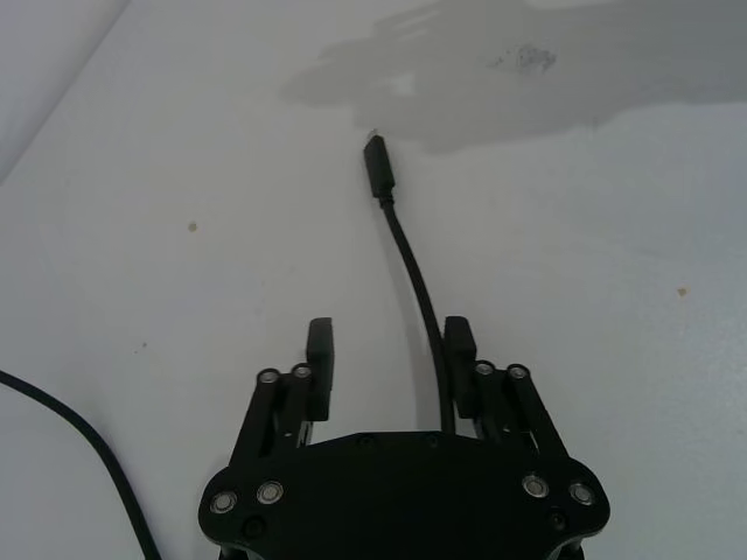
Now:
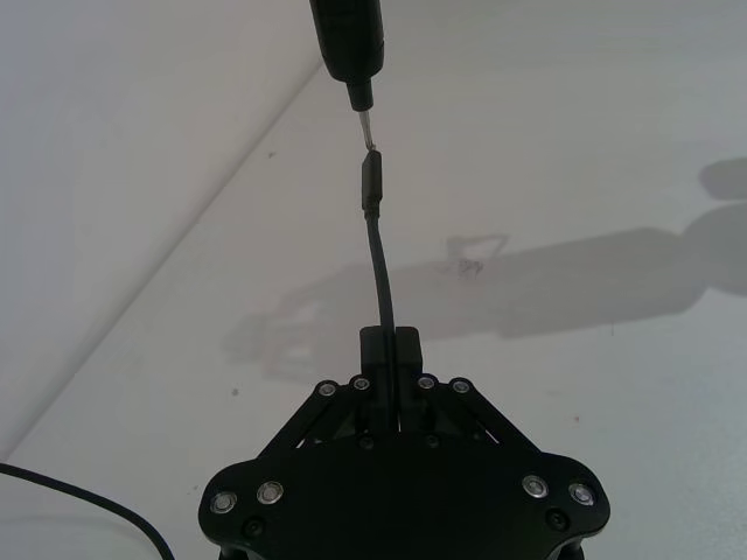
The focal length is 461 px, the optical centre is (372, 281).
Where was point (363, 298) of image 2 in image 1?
[374, 100]
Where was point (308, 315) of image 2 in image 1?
[294, 122]
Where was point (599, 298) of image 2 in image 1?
[736, 113]
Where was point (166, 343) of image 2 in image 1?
[101, 155]
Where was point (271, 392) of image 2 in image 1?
[240, 227]
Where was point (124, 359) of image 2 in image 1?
[47, 175]
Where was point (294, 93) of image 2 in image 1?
out of view
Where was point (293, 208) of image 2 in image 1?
out of view
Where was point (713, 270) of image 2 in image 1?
out of view
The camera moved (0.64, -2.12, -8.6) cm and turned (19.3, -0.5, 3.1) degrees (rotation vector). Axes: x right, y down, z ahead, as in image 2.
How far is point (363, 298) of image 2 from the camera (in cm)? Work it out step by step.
In image 1: (374, 100)
Lens distortion: small
Corrected for the turn = (374, 100) rotated by (-19.3, 0.5, -3.1) degrees = (373, 264)
Disparity in y = 264 - 298 = -34 px
Pixels from centre = 264 - 281 = -17 px
Depth = (focal length * move down - pixels from centre * move ahead) / disparity = (461 * (-2.12) - (-17) * (-8.6)) / (-34) = (-977.32 - 146.2) / (-34) = -1123.52 / (-34) = 33.0 cm
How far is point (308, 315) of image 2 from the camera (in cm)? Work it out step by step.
In image 1: (294, 122)
Lens distortion: small
Corrected for the turn = (294, 122) rotated by (-19.3, 0.5, -3.1) degrees = (298, 287)
Disparity in y = 287 - 315 = -28 px
Pixels from centre = 287 - 281 = 6 px
Depth = (focal length * move down - pixels from centre * move ahead) / disparity = (461 * (-2.12) - 6 * (-8.6)) / (-28) = (-977.32 - (-51.6)) / (-28) = -925.72 / (-28) = 33.1 cm
